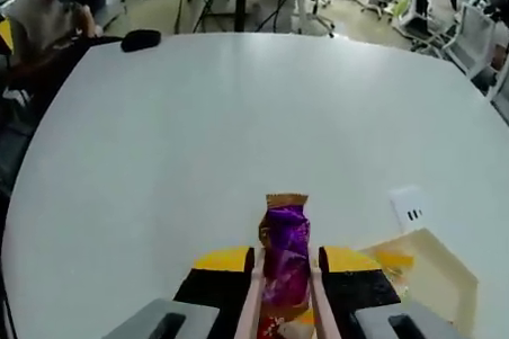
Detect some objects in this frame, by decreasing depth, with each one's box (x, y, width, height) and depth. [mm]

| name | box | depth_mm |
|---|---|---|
| gray office chair | [440, 6, 54, 73] | 1386 |
| beige tray | [361, 229, 116, 109] | 203 |

